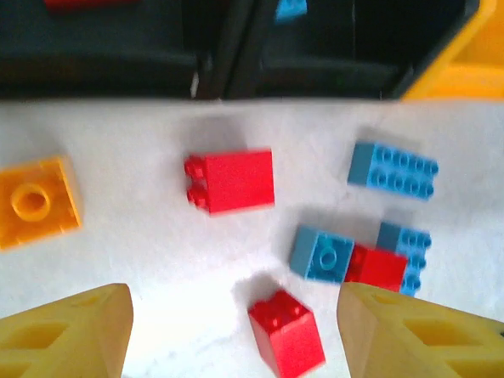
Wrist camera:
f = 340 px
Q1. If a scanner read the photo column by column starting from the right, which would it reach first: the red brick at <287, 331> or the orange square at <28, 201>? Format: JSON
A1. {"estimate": "the red brick"}

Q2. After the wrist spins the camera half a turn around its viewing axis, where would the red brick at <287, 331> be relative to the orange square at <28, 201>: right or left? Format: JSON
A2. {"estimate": "left"}

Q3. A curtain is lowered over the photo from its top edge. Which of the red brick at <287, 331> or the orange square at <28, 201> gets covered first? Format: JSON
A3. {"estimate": "the orange square"}

